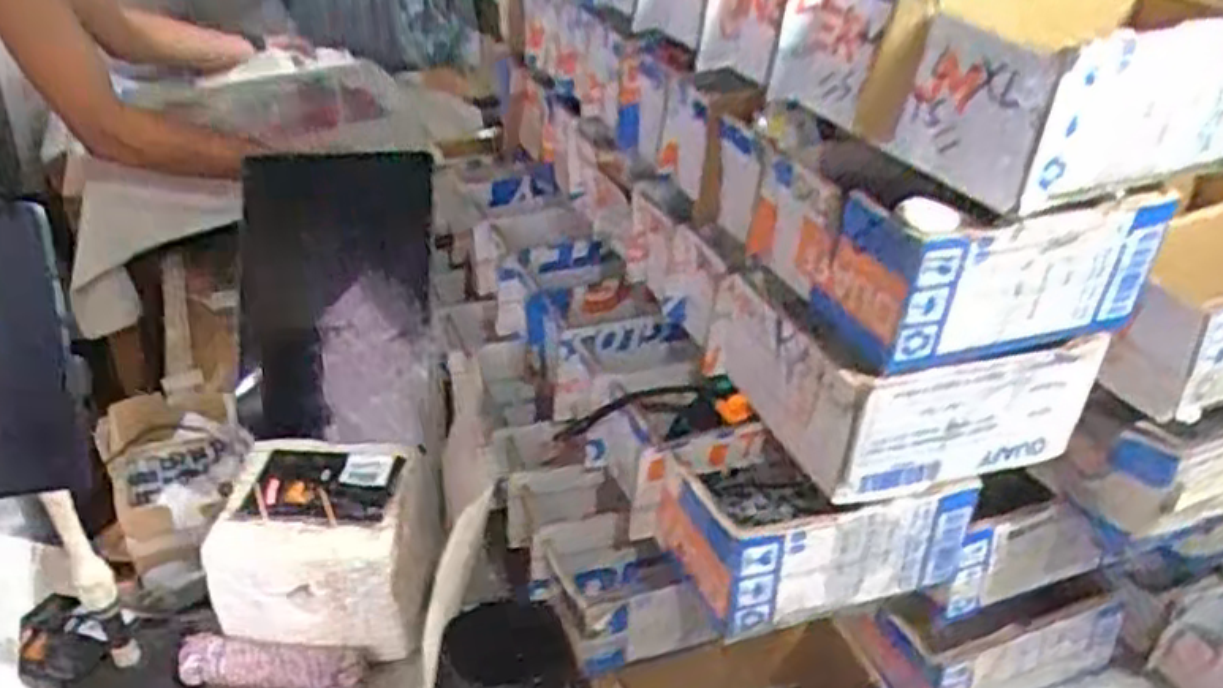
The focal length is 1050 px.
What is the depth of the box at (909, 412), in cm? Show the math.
Edge pixels: (712, 330), (1089, 398)
Physical size ≈ 21.7 cm
Size in pixels = sqrt((1089 - 712)^2 + (398 - 330)^2) = 383 px
Depth = focal length * physical size / size in pixels = 1050 * 21.7 / 383 = 59.5 cm
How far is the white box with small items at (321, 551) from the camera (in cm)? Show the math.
Edge pixels: (201, 549), (441, 549)
Physical size ≈ 18.6 cm
Size in pixels = 441 - 201 = 240 px
Depth = focal length * physical size / size in pixels = 1050 * 18.6 / 240 = 81.4 cm
